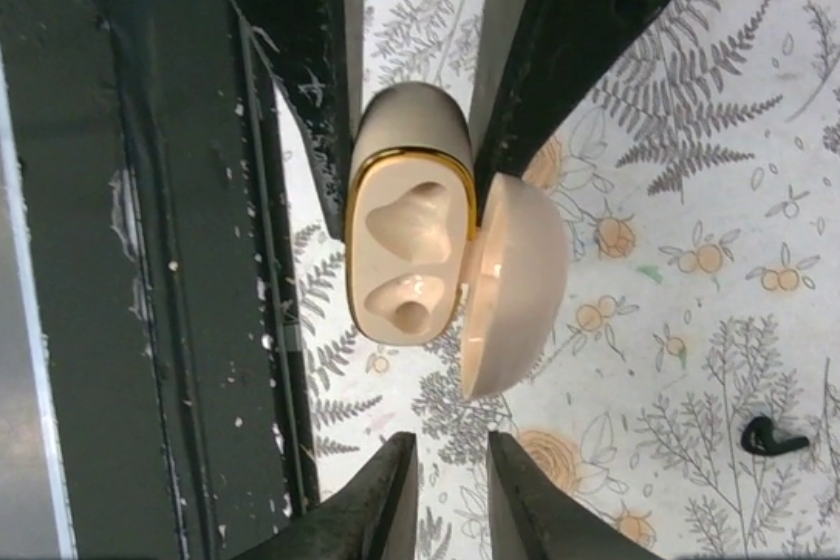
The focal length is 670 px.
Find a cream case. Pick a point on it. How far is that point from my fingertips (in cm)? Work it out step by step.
Where the fingertips would meet: pixel (451, 447), depth ≈ 14.9 cm
Cream case: pixel (423, 257), depth ≈ 12.8 cm
Ahead = object depth - fingertip depth = 12.8 - 14.9 = -2.1 cm
Right of the fingertips ≈ -0.5 cm
Down from the fingertips ≈ -3.9 cm
Straight-line distance = √(ahead² + right² + down²) = √((-2.1)² + (-0.5)² + (-3.9)²) = 4.5 cm
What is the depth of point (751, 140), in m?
0.301
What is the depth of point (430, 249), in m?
0.126
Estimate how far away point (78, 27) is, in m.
0.327
